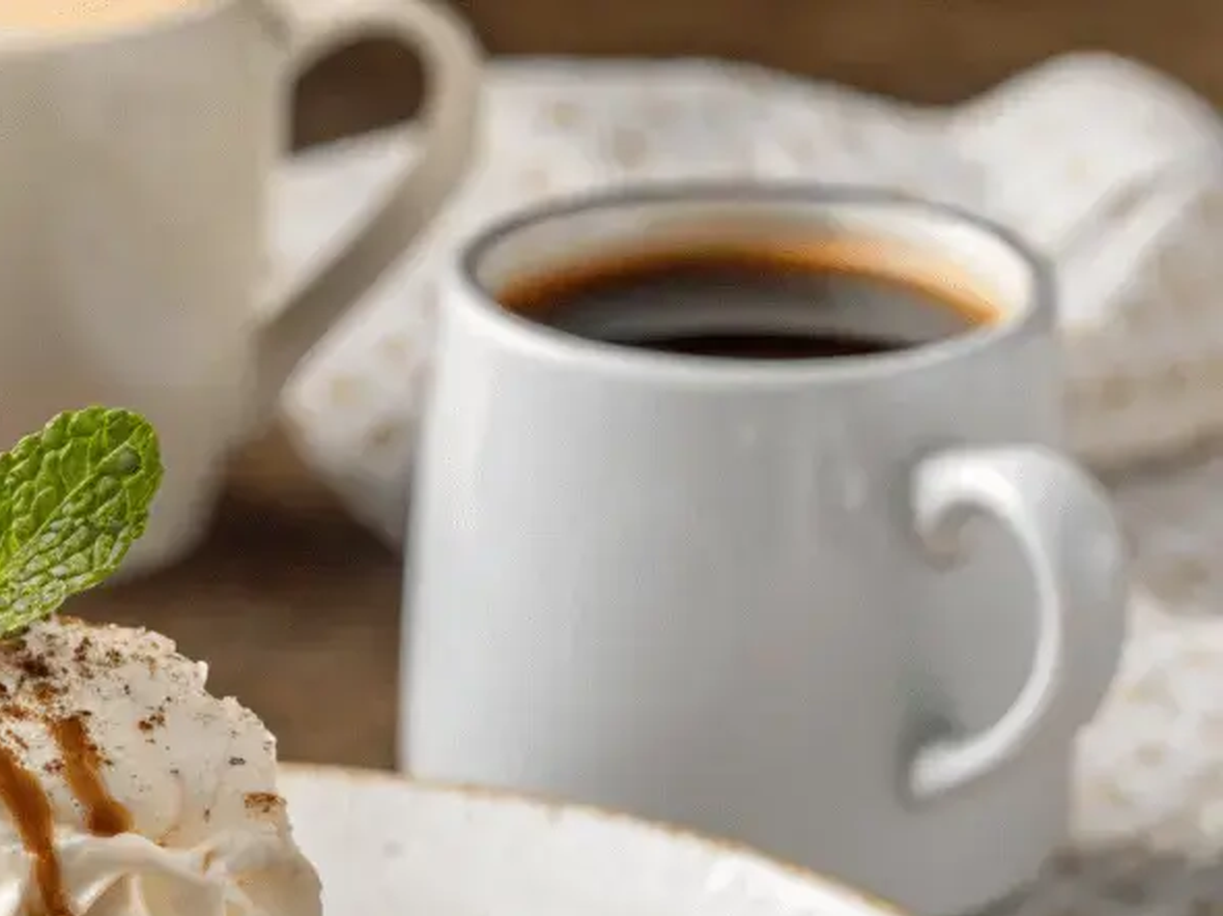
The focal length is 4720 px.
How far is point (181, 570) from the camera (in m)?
0.766
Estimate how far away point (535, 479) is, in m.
0.628
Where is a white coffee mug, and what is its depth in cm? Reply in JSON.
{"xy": [763, 554], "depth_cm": 61.7}
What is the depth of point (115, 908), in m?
0.523
